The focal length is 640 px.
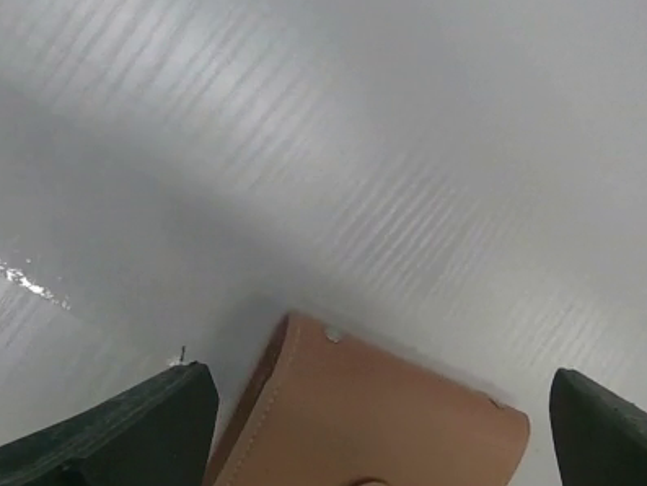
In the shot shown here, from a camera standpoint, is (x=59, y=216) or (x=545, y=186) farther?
(x=545, y=186)

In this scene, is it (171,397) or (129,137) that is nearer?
(171,397)

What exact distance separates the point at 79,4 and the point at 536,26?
0.149 meters

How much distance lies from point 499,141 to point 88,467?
0.600ft

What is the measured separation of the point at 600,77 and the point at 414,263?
101 mm

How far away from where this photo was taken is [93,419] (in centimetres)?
10.7

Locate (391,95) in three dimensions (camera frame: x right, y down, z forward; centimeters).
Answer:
(2.3, -4.9, 21.8)

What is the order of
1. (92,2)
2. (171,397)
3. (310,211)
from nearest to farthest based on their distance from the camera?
(171,397) → (92,2) → (310,211)

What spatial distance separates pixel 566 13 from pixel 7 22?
18.0 cm

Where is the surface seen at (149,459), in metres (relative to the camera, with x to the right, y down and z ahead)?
(-0.031, 0.039, 0.114)

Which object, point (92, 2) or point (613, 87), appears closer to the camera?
point (92, 2)

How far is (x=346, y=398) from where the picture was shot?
0.706 ft

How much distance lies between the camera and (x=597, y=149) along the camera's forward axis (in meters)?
0.242

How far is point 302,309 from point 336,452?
51mm

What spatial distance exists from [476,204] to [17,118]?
5.84 inches

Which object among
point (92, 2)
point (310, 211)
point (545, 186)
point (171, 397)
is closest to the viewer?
point (171, 397)

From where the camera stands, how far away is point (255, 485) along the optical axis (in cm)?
20.8

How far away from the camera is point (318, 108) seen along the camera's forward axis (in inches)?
8.37

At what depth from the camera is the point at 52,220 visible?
7.75 inches

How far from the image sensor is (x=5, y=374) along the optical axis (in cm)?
19.9

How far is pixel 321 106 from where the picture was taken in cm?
21.3

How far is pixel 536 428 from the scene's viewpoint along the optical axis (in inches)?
10.05

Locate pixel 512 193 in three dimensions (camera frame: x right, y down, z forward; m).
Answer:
(0.070, -0.018, 0.235)
